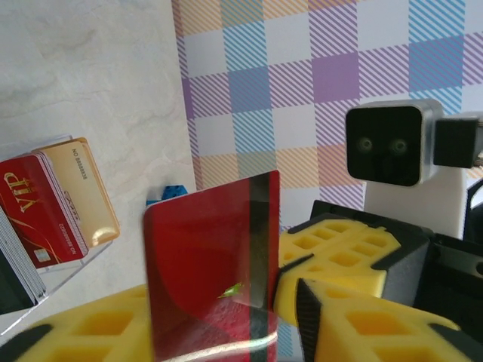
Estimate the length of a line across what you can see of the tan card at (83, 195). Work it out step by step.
True span: about 8.8 cm
Edge pixels: (62, 143), (102, 242)
Span in pixels = sqrt((102 - 62)^2 + (242 - 143)^2) = 107 px
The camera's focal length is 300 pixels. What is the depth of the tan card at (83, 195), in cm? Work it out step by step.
Depth = focal length * true span / span in pixels = 300 * 8.8 / 107 = 24.7 cm
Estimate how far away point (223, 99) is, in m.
0.652
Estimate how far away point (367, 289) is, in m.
0.104
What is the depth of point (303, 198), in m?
0.661
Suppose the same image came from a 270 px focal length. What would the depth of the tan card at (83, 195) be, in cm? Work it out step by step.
Depth = focal length * true span / span in pixels = 270 * 8.8 / 107 = 22.2 cm
